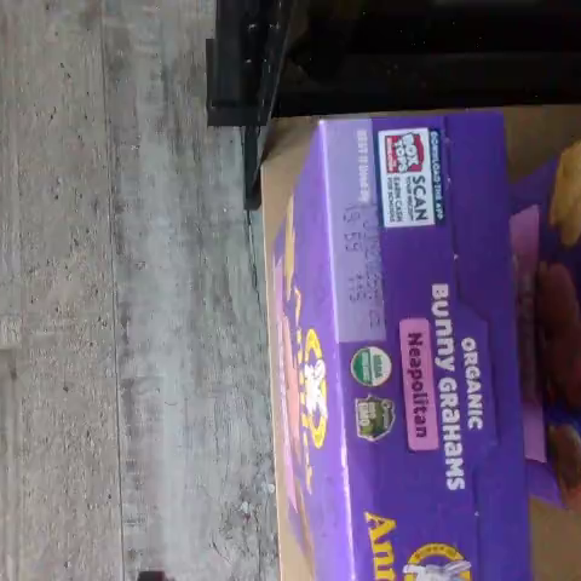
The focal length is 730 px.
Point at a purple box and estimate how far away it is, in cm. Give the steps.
Pixel: (556, 223)
Edge pixels: (555, 160), (555, 501)
Size in pixels = 501 − 160 = 341 px
Actual size ≈ 13.2 cm
Depth = focal length × actual size / size in pixels = 730 × 13.2 / 341 = 28.3 cm
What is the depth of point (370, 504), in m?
0.18
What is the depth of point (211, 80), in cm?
42.8
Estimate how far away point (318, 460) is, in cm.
20.6
